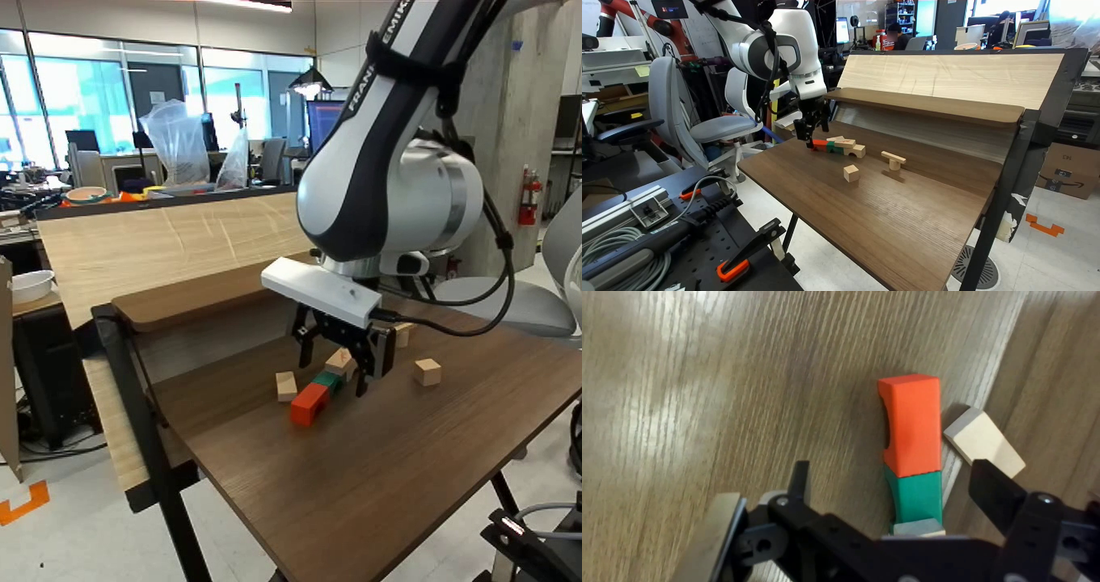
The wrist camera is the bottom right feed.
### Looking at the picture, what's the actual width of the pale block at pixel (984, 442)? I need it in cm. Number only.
3.1

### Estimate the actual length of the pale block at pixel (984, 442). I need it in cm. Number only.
6.4

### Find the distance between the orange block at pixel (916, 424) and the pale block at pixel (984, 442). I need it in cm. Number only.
6.4

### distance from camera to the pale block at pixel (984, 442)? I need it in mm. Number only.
210

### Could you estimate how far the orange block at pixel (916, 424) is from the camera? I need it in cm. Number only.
18.1

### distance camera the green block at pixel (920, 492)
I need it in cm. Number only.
19.5

